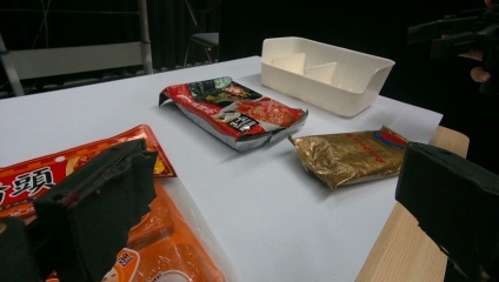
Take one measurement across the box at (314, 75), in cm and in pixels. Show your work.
Actual span ≈ 23.0 cm
Endpoints: (261, 62), (379, 91)
Span in pixels = √((379 − 261)² + (91 − 62)²) = 122 px
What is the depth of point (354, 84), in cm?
53.9
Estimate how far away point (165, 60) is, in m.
2.468
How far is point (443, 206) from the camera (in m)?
0.072
